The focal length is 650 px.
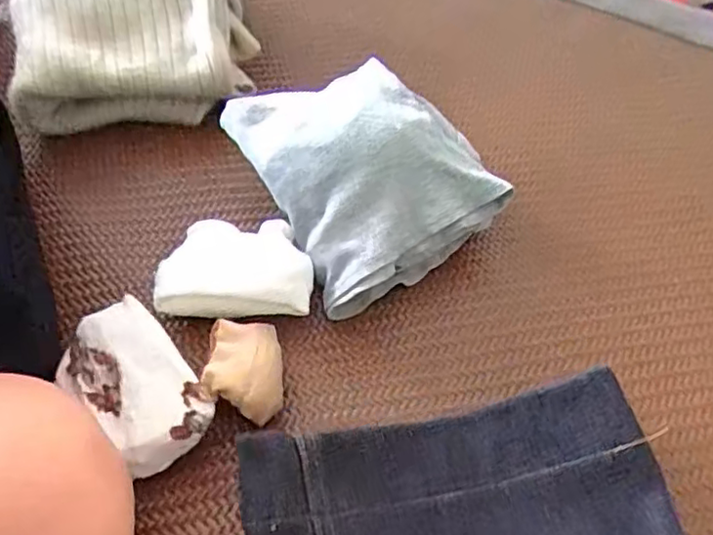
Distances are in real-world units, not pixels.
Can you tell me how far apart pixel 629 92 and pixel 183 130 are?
402mm

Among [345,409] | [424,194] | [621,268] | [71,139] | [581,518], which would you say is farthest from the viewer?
[71,139]

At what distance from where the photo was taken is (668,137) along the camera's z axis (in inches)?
22.30

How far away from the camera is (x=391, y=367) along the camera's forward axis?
0.41 meters

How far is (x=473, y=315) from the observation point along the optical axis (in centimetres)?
43.8

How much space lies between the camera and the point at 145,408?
1.116 ft

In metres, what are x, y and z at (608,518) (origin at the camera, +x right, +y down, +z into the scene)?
(0.126, 0.125, 0.323)

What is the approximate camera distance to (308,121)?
0.44 metres

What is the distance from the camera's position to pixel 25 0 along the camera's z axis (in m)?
0.54

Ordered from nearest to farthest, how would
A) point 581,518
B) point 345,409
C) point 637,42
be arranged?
point 581,518
point 345,409
point 637,42

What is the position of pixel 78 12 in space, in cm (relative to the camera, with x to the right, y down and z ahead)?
(-22.2, -20.4, 51.6)

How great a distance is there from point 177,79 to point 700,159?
1.435 ft

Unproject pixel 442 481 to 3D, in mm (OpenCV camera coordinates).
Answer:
(45, 111, 335)

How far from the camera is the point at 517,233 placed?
1.586 feet

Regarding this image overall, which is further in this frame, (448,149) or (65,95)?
(65,95)

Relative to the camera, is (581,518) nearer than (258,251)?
Yes

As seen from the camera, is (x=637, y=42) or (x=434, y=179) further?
(x=637, y=42)

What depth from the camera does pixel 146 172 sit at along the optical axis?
1.685 feet

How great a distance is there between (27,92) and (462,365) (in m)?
0.38

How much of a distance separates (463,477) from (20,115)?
0.43 metres

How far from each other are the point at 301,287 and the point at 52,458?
7.33 inches

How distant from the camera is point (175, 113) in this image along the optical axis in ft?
1.73
